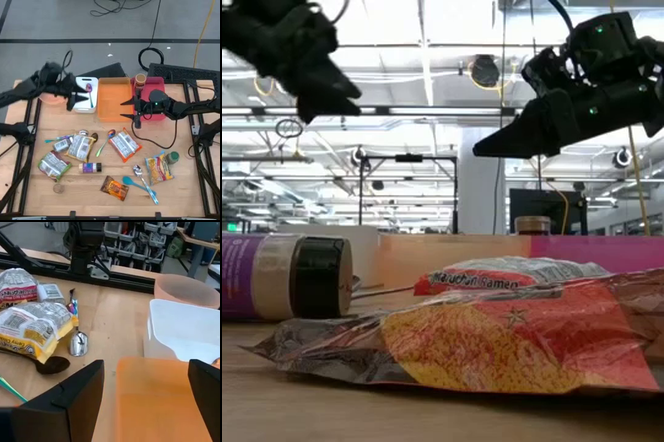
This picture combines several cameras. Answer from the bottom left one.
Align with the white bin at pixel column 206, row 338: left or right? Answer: right
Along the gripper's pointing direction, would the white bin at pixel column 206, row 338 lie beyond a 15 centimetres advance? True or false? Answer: true
